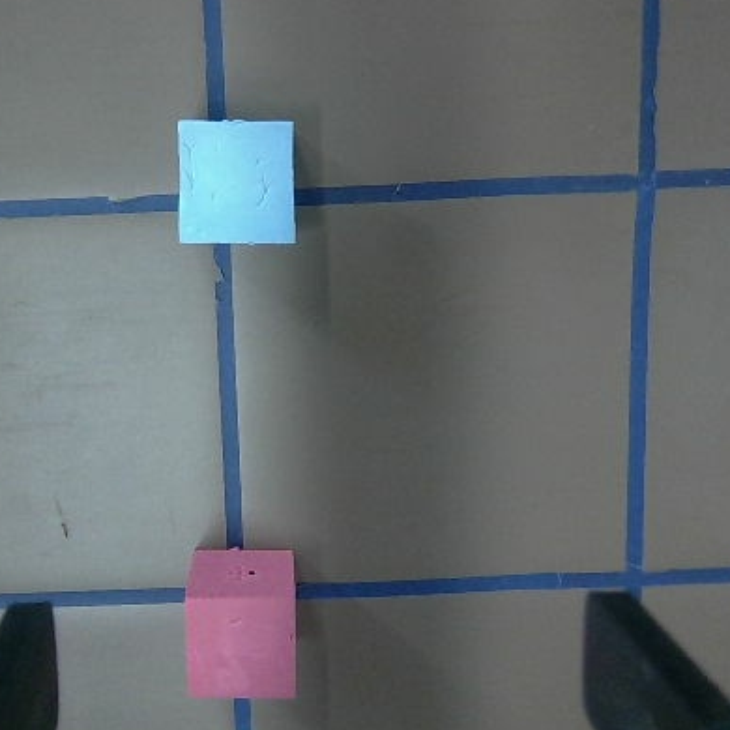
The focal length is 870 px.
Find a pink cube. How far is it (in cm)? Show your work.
Pixel: (238, 590)
Edges: (186, 623), (294, 623)
Size in the image = 294 − 186 = 108 px
Physical size ≈ 6.1 cm
Depth = focal length × physical size ÷ size in the image = 870 × 6.1 ÷ 108 = 49.1 cm
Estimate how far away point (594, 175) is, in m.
0.490
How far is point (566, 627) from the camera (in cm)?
53.2
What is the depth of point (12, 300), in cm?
50.9
